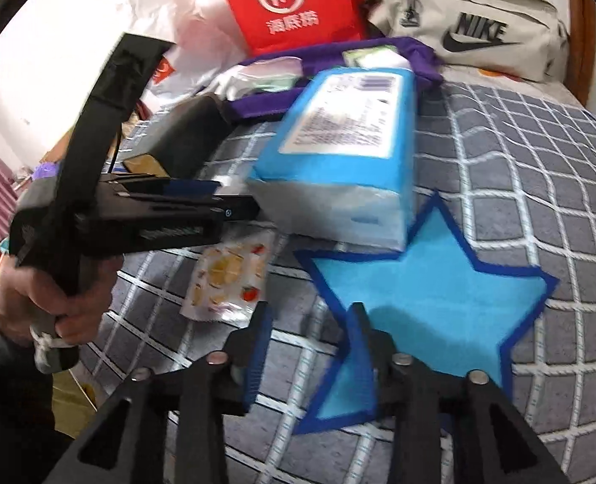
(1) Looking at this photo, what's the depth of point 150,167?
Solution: 0.228 metres
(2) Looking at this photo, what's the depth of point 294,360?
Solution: 0.130 metres
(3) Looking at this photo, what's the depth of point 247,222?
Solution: 0.197 metres
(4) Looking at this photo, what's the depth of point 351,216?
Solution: 0.137 metres
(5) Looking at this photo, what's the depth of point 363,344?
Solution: 0.086 metres
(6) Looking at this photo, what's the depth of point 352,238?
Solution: 0.155 metres
